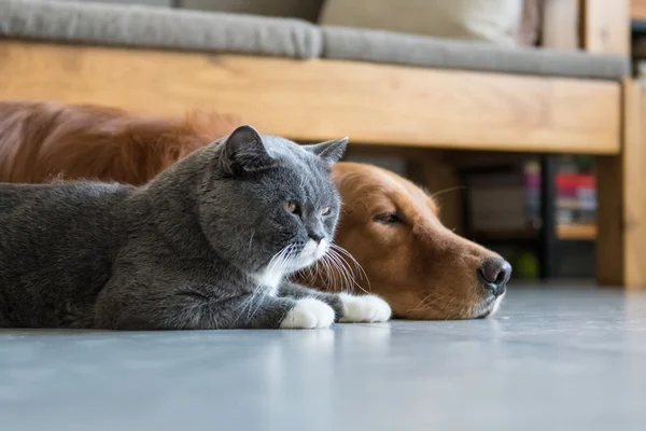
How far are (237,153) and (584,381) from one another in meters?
0.61

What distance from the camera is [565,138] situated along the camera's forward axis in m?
2.56

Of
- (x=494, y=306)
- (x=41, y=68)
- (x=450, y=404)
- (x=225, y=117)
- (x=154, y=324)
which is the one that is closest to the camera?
(x=450, y=404)

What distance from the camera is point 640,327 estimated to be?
1.28m

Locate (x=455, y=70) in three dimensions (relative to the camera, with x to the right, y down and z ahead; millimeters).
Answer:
(396, -431, 2414)

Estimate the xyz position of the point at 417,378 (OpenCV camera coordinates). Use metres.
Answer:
(0.09, 0.15, 0.75)

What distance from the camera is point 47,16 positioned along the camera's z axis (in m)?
2.03

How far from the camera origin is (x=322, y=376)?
0.77 meters

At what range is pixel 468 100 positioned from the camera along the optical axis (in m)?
2.42

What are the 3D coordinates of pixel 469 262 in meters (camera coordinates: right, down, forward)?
(0.25, 0.08, 1.40)

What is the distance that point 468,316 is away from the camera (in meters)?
1.40

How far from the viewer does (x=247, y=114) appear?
2223 mm

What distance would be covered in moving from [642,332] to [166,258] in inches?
27.9

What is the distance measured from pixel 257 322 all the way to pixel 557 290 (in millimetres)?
1550

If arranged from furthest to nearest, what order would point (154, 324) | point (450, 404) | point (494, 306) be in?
point (494, 306), point (154, 324), point (450, 404)

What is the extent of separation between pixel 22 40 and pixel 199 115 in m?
0.68

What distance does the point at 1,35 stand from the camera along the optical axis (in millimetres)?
2025

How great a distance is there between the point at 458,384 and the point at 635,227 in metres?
2.18

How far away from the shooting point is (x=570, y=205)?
4266 millimetres

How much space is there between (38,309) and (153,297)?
0.72 ft

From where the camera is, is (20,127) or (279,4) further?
(279,4)

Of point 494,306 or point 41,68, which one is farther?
point 41,68

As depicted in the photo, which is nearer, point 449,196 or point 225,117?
point 225,117
